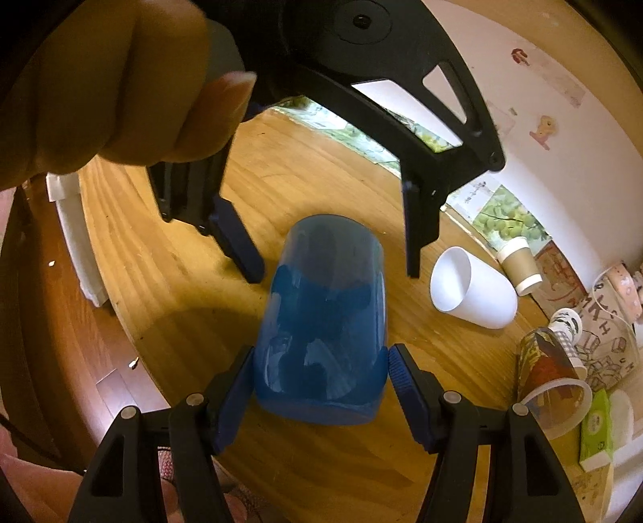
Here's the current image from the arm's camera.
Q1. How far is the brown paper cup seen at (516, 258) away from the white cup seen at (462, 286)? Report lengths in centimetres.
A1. 23.4

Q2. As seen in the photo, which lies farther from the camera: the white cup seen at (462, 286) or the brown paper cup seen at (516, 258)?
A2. brown paper cup

